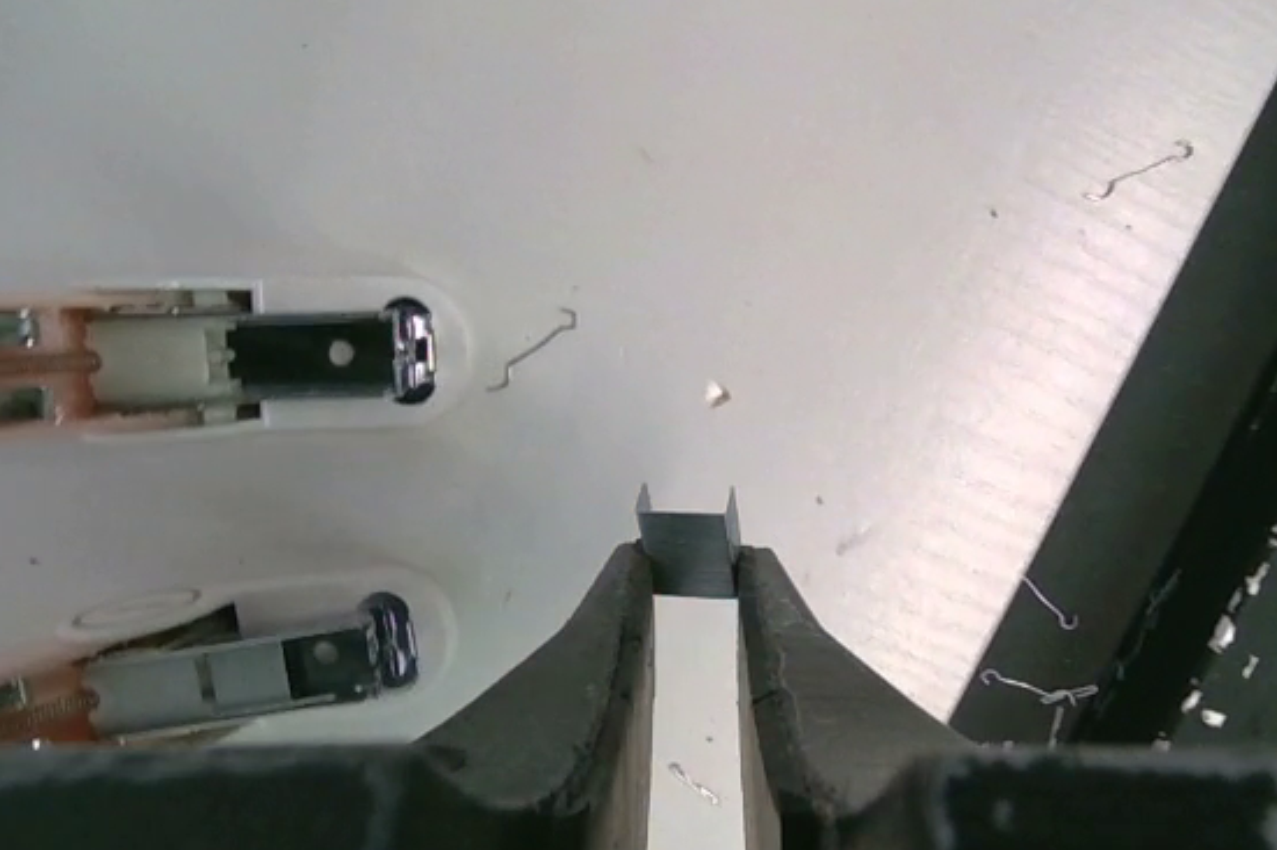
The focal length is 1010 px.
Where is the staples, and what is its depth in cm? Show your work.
Position in the image: (688, 544)
Endpoints: (640, 541), (739, 546)
Apparent size = sqrt((739 - 640)^2 + (546 - 541)^2) = 99 px
True size ≈ 1.3 cm
Depth = focal length * true size / apparent size = 1010 * 1.3 / 99 = 13.3 cm
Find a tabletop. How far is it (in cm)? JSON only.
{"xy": [762, 96], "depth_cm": 18.2}
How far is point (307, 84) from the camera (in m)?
0.178
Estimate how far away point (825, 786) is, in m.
0.064
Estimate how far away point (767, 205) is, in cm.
18.5
